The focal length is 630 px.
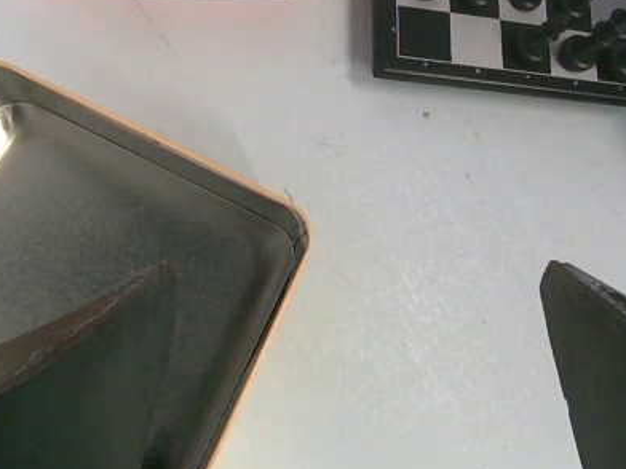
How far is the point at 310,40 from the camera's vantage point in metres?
0.39

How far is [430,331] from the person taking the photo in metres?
0.37

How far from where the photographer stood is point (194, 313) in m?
0.34

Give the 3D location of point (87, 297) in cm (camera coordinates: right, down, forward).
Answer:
(-11.5, 3.2, 33.2)

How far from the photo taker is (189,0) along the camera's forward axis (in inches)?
14.76

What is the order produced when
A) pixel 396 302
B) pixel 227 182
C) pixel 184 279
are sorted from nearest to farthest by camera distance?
pixel 227 182 → pixel 184 279 → pixel 396 302

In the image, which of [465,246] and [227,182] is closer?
[227,182]

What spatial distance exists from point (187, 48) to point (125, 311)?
27.8 cm

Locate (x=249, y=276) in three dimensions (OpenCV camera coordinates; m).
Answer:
(-0.034, 0.023, 0.348)

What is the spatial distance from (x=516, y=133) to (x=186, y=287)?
0.758 feet

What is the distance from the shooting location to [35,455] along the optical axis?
0.305ft

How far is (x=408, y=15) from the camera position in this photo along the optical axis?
0.38m

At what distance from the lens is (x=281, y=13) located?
384mm

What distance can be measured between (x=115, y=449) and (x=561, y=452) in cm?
32.3

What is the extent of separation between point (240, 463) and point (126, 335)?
0.767 feet

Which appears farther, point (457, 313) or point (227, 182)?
point (457, 313)

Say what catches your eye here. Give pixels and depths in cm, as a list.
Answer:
- black chessmen (601, 40): 36.3 cm

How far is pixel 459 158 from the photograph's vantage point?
0.39 metres
